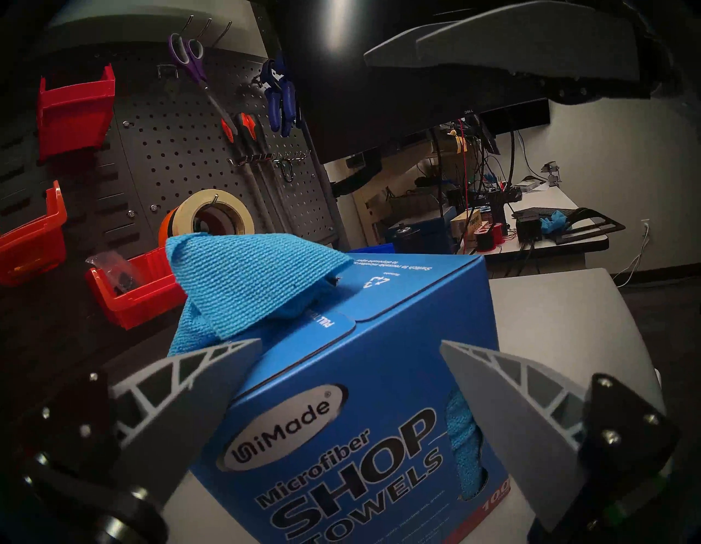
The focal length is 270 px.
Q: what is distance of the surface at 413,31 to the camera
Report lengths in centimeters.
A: 13.3
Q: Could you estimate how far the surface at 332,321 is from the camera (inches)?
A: 5.2
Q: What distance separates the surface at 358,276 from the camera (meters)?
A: 0.192
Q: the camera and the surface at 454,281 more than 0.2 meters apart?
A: No.
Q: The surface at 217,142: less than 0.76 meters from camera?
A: Yes.
